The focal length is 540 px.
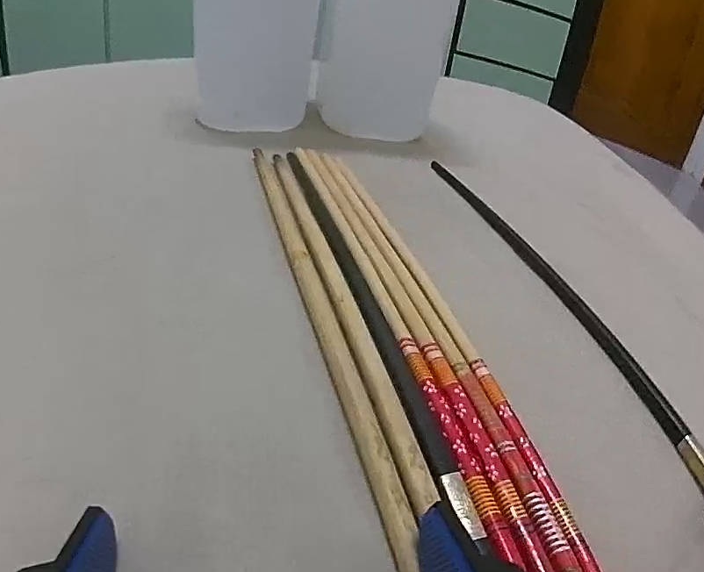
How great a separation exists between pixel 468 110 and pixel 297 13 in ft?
0.623

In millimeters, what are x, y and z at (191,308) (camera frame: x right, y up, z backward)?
(-54, -7, -178)

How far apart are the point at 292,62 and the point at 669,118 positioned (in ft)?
8.672

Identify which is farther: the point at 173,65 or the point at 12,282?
the point at 173,65

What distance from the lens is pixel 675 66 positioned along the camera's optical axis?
2074mm

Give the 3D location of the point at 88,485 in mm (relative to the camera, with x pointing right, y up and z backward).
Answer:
(-67, -50, -118)

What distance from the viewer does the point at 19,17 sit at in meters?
1.589

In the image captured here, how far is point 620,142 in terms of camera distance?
2.358 meters

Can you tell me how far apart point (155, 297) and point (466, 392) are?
10.9 centimetres

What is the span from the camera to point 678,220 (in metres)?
0.345

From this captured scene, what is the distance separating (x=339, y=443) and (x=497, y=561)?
2.50 inches

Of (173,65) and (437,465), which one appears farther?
(173,65)

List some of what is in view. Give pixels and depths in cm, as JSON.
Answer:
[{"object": "white containers", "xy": [392, 37], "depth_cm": 28.2}]

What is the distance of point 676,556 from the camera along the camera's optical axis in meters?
0.132

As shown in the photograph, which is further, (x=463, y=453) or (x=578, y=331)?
(x=578, y=331)

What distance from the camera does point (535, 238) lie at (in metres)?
0.263

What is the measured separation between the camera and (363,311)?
189 millimetres

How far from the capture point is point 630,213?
0.326m
